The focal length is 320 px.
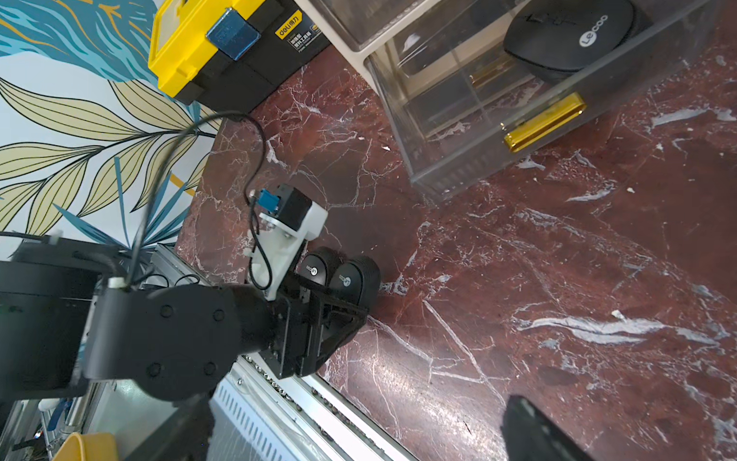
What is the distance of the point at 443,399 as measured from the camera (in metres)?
0.335

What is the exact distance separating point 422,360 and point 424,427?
60mm

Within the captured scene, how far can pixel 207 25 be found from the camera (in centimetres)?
48.4

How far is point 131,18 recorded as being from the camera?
0.614 metres

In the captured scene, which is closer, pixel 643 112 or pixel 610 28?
pixel 610 28

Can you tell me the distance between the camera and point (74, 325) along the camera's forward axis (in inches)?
7.69

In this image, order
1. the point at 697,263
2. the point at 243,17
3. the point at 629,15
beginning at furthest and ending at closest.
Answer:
1. the point at 243,17
2. the point at 697,263
3. the point at 629,15

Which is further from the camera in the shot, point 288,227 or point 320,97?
point 320,97

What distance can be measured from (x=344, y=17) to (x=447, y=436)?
366mm

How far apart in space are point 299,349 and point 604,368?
25.2 cm

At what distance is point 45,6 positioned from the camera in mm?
520

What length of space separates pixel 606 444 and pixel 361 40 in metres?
0.362

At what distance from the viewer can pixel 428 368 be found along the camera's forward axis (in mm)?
350

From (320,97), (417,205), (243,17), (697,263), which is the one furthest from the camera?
(320,97)

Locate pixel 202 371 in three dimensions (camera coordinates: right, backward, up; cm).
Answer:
(-9.2, -17.5, -7.2)

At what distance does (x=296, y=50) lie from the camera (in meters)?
0.554

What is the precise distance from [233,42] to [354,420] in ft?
1.778

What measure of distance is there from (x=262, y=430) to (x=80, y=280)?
343 mm

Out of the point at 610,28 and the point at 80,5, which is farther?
the point at 80,5

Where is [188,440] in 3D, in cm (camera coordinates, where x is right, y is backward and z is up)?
(-4.7, -8.2, -5.1)

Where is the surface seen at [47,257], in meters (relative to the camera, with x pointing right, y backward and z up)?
(-0.201, -0.192, -0.016)

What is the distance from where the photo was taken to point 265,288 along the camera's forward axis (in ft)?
0.879

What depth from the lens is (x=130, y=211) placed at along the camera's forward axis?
0.698 meters
